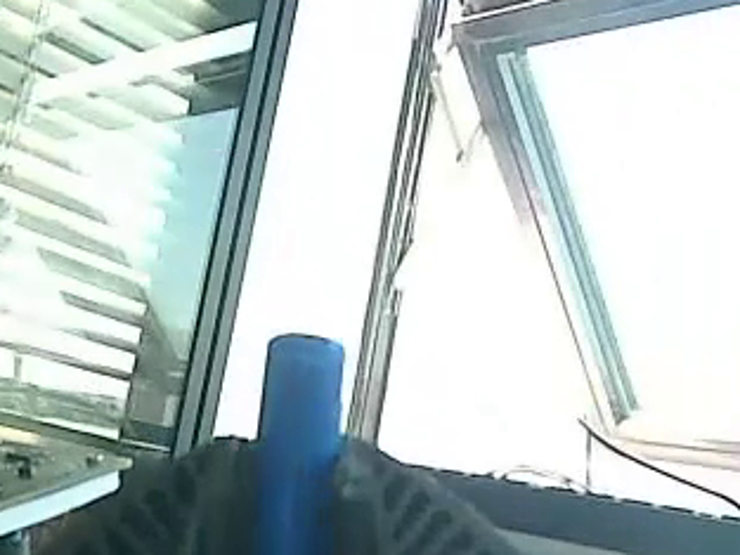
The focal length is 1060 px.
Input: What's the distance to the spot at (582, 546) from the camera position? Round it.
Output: ~54 cm.
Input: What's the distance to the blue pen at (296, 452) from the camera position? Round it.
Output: ~12 cm.
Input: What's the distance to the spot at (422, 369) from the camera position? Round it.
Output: ~90 cm.
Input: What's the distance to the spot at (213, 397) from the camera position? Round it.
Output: ~85 cm.
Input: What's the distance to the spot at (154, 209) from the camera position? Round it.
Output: ~84 cm.
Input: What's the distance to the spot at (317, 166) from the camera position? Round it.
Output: ~87 cm.
